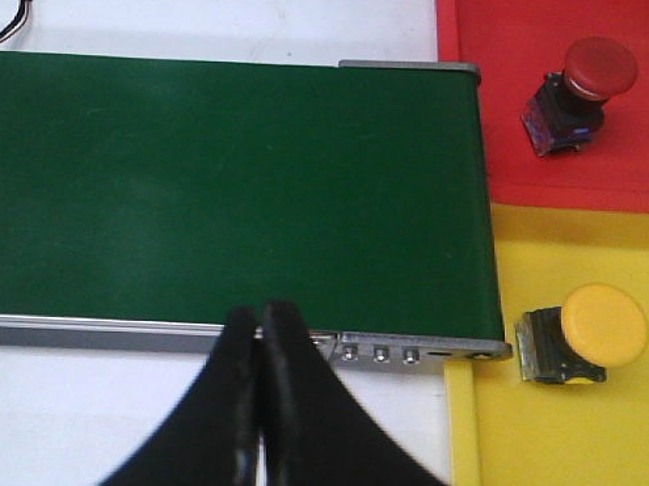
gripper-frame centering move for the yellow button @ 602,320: Right: 151 millimetres, down: 92 millimetres.
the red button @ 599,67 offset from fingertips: Right: 180 millimetres, up: 4 millimetres, forward: 256 millimetres.
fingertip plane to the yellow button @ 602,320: 157 millimetres.
